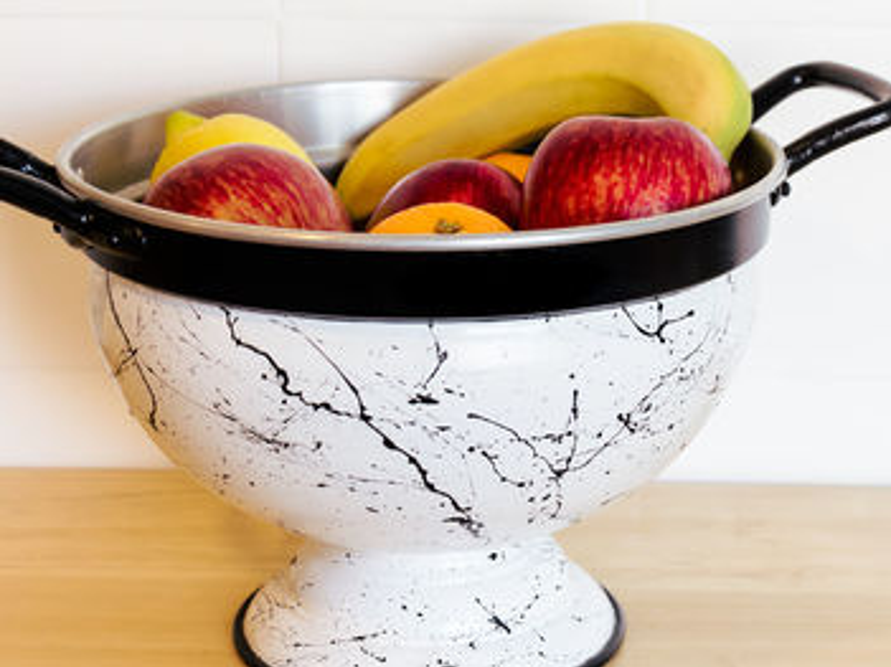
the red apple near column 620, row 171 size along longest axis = 75 millimetres
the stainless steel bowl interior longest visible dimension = 298 millimetres
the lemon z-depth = 1104 millimetres
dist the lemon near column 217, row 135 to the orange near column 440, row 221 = 134 millimetres
